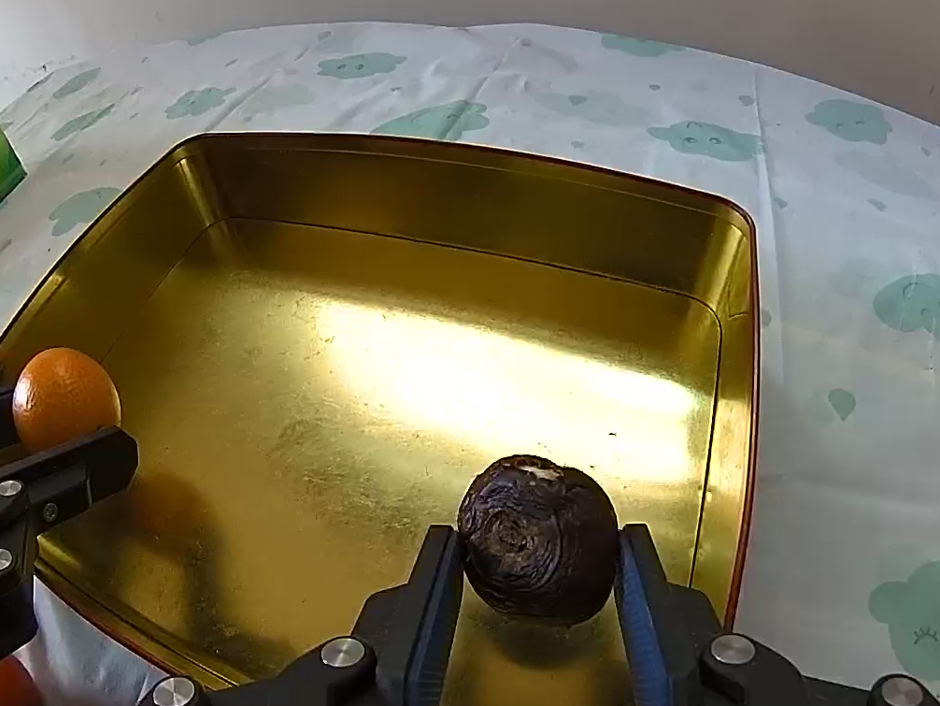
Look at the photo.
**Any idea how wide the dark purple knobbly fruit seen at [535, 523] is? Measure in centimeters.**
3.3

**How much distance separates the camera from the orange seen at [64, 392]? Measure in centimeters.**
12.1

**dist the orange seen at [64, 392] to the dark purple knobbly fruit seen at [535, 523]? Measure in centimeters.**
13.6

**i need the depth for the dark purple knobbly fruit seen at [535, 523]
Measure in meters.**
0.109

